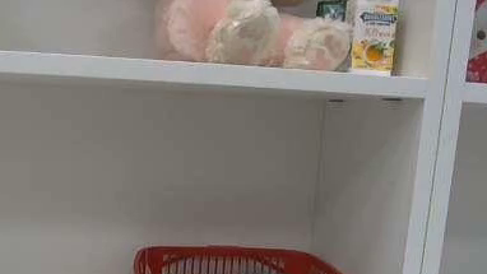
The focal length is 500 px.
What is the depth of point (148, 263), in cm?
66.1
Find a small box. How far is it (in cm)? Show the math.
Location: (371, 14)
Endpoints: (352, 34), (395, 34)
Size in the image = 395 - 352 = 43 px
Physical size: about 4.2 cm
Distance = focal length * physical size / size in the image = 500 * 4.2 / 43 = 48.8 cm
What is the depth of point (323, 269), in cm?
65.0
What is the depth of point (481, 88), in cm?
46.1
